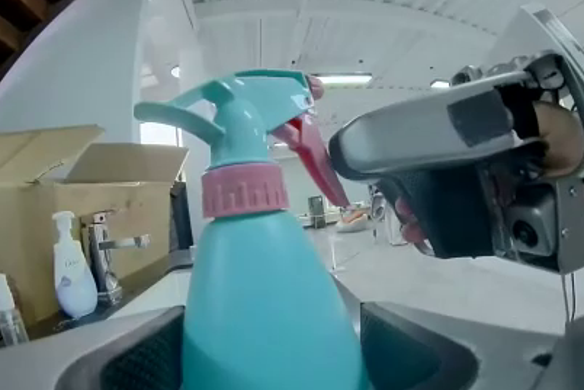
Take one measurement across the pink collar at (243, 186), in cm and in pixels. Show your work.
Actual size: about 2.2 cm
Opposite edges: (240, 163), (247, 212)
Size in the image = sqrt((247 - 240)^2 + (212 - 163)^2) = 49 px
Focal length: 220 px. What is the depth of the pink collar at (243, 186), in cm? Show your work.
Depth = focal length * actual size / size in the image = 220 * 2.2 / 49 = 9.9 cm
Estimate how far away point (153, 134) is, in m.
3.600
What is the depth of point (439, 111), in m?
0.065
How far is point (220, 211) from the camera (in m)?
0.095
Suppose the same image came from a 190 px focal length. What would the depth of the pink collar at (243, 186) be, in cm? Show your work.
Depth = focal length * actual size / size in the image = 190 * 2.2 / 49 = 8.5 cm
